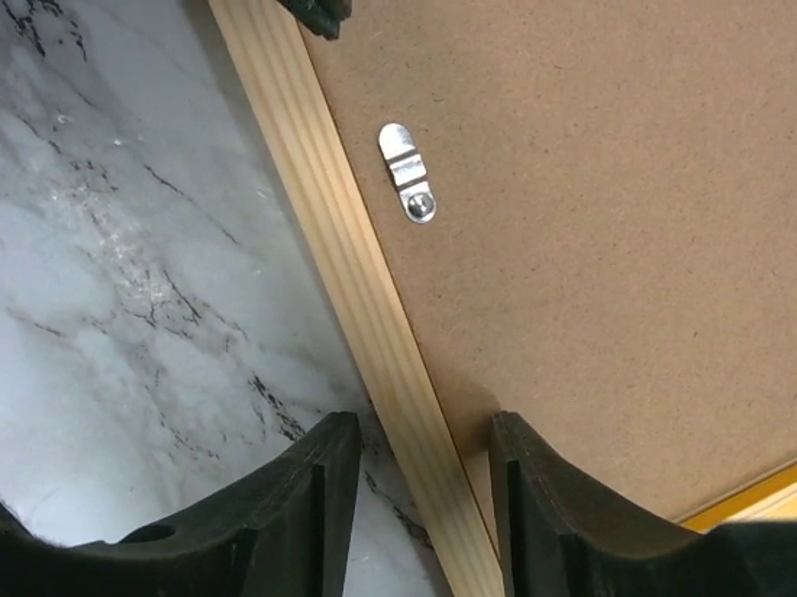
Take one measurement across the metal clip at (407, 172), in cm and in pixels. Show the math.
Real size ≈ 2.4 cm
Endpoints: (389, 123), (427, 222)
Size in the image = √((427 - 389)² + (222 - 123)²) = 106 px
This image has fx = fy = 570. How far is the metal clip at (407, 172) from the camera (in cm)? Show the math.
Distance = focal length · real size / size in the image = 570 · 2.4 / 106 = 12.9 cm
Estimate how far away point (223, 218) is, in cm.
13.5
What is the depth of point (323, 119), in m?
0.123
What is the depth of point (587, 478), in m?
0.097
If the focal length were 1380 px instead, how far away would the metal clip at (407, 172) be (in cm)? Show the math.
Distance = focal length · real size / size in the image = 1380 · 2.4 / 106 = 31.2 cm
